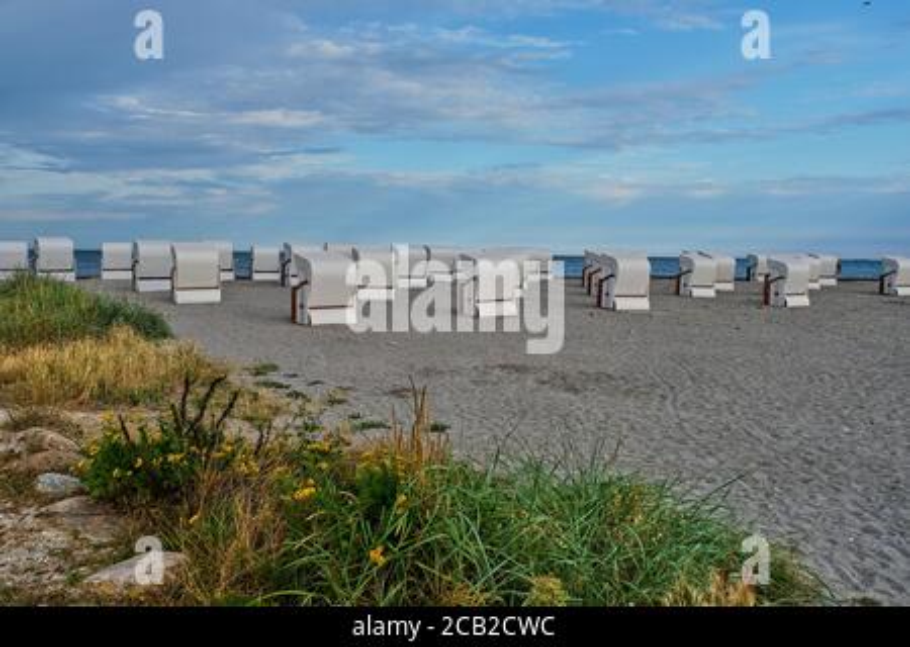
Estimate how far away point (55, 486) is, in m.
5.238
